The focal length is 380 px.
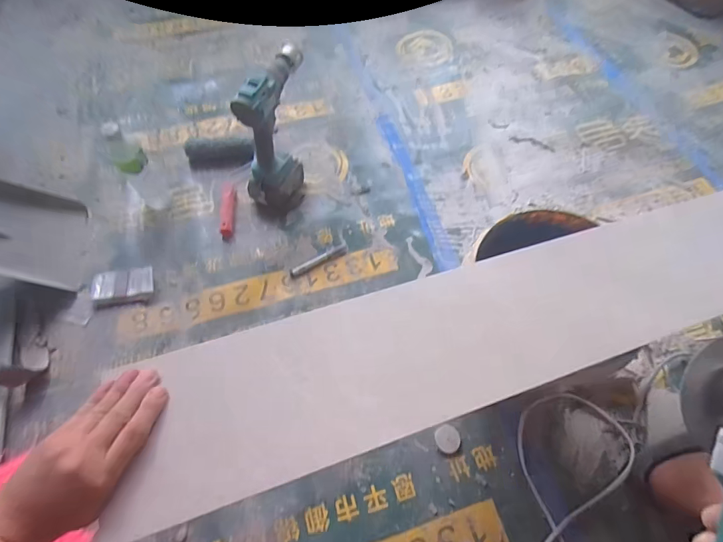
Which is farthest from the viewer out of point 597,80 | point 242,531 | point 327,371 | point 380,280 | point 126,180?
point 597,80

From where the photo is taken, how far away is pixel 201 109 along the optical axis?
101.3 centimetres

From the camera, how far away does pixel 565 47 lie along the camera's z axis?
111.3cm

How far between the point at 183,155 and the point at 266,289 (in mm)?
428

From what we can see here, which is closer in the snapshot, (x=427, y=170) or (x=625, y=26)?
(x=427, y=170)

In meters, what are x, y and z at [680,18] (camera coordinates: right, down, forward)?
(0.938, -0.745, 1.123)

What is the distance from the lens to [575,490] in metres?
0.594

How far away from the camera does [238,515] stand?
1.877ft

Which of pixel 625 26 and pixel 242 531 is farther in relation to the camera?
pixel 625 26

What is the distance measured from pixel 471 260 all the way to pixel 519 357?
0.138 m

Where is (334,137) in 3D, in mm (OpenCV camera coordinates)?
(-68, -334, 958)

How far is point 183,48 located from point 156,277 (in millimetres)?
752

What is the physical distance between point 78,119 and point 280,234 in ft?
2.101

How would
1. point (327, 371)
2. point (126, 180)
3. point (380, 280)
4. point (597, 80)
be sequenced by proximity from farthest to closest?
point (597, 80), point (126, 180), point (380, 280), point (327, 371)

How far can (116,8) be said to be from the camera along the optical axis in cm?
118.3

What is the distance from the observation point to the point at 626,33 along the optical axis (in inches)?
45.46

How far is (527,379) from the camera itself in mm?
442

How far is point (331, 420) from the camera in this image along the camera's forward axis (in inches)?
15.47

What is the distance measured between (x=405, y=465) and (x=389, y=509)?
0.214 ft

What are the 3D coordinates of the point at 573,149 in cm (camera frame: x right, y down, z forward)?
(51.7, -29.8, 93.2)

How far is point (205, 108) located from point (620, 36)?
1240 mm

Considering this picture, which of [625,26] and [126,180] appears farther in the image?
[625,26]

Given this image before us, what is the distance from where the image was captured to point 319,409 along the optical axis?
39.6cm
